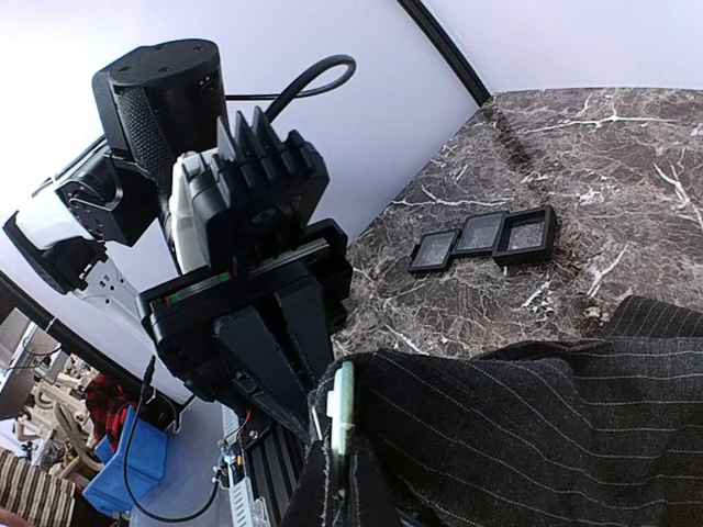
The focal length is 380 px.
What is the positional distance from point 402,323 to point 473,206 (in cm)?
20.5

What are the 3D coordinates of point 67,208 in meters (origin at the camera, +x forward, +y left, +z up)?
(0.246, 0.221, 0.045)

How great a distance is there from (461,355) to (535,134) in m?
0.385

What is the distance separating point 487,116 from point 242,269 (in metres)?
0.686

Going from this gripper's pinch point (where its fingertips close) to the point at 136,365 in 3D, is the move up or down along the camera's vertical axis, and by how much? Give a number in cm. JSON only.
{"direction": "down", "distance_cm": 17.1}

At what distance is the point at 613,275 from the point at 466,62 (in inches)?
24.30

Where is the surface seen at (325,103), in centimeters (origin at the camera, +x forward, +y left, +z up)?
(67.7, 3.1, 30.8)

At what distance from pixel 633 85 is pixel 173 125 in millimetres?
613

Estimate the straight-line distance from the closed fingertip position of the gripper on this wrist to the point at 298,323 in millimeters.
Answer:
65

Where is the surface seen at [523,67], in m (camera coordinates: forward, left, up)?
(0.591, -0.345, 0.374)

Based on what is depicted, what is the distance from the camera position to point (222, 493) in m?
0.477

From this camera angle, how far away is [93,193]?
210 mm

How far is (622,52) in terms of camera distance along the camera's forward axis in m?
0.379

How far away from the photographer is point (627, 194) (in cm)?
32.8

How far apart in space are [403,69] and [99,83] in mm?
678

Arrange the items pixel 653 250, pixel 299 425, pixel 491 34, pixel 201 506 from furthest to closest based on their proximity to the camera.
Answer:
1. pixel 491 34
2. pixel 201 506
3. pixel 653 250
4. pixel 299 425

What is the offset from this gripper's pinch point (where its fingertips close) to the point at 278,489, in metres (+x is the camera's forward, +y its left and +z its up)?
(0.322, 0.081, -0.234)

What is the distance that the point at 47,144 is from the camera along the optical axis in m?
0.538

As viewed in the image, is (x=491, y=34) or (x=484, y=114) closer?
(x=491, y=34)

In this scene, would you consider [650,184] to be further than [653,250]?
Yes

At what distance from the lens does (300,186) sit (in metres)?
0.103

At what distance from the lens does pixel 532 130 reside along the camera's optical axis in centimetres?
53.9

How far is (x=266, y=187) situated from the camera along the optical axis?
0.313 feet

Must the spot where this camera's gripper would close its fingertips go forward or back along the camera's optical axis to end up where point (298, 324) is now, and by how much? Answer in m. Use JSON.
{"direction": "forward", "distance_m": 0.056}

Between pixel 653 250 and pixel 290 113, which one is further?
pixel 290 113

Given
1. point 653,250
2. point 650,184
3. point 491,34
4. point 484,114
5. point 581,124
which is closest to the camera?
point 653,250

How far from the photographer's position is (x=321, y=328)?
5.97 inches
